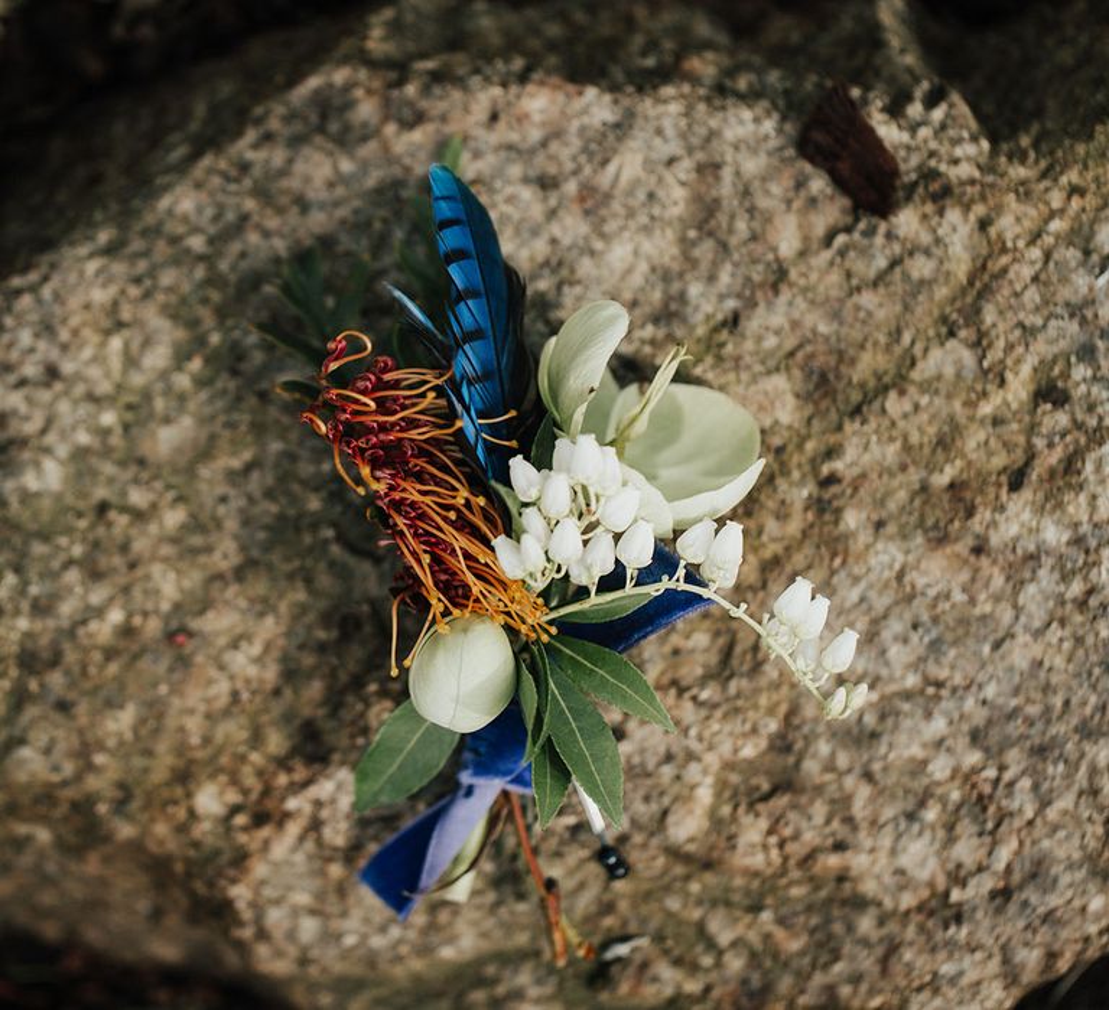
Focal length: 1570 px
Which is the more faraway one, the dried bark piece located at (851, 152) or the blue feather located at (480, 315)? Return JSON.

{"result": "dried bark piece"}

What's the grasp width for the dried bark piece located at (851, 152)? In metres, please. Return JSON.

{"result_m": 0.012}

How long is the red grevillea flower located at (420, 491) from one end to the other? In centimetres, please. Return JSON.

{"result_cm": 5.5}

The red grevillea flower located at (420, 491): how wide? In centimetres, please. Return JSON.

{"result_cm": 2.5}

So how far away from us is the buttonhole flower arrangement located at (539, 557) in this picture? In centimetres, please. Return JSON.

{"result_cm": 22.9}

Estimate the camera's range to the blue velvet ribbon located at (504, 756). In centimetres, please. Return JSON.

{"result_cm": 26.9}

